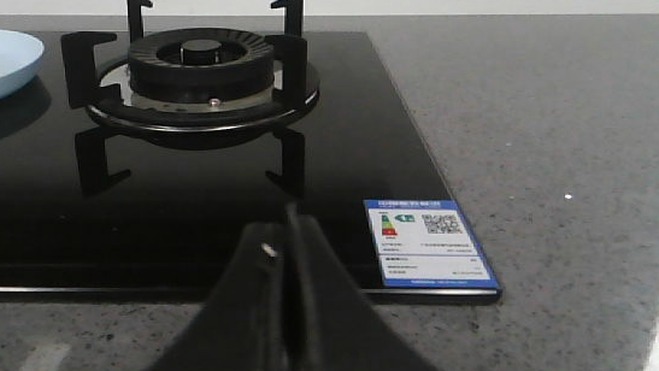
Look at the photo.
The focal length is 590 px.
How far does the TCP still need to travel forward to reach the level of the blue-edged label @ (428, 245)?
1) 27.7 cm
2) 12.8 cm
2) 12.8 cm
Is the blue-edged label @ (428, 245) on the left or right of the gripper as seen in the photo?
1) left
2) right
2) right
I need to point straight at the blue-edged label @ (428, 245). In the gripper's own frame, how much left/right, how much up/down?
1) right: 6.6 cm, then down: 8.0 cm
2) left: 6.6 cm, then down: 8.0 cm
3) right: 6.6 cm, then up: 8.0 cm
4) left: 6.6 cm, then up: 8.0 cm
1) right: 6.6 cm, then down: 8.0 cm
